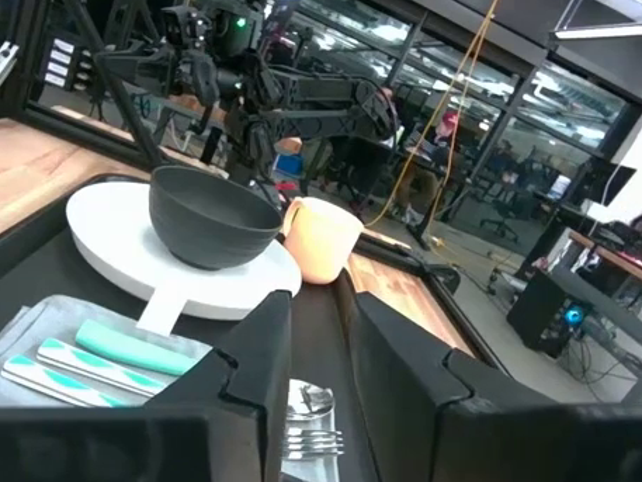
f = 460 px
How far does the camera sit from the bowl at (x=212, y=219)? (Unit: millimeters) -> 424 millimeters
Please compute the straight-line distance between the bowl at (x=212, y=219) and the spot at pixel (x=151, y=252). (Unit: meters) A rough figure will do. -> 0.09 meters
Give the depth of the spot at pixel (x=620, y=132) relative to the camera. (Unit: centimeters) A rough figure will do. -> 423 centimeters
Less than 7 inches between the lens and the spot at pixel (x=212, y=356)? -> yes
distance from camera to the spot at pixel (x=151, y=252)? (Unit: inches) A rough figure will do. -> 18 inches
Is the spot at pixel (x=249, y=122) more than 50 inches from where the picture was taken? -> no
